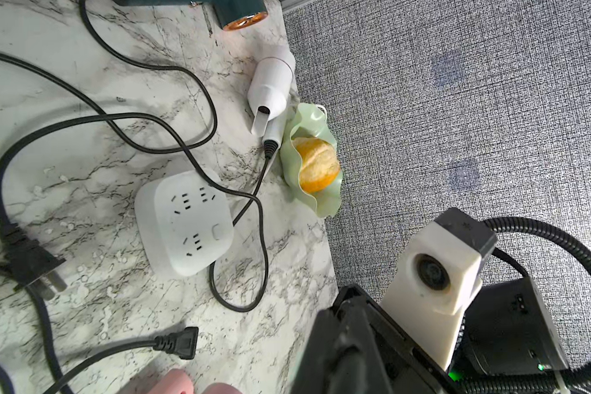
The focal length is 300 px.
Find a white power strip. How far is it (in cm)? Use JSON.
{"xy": [183, 219], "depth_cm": 29.6}
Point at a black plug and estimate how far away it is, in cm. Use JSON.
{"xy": [178, 344], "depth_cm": 28.1}
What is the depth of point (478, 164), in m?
0.671
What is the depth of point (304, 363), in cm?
6.9
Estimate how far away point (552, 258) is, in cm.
63.7
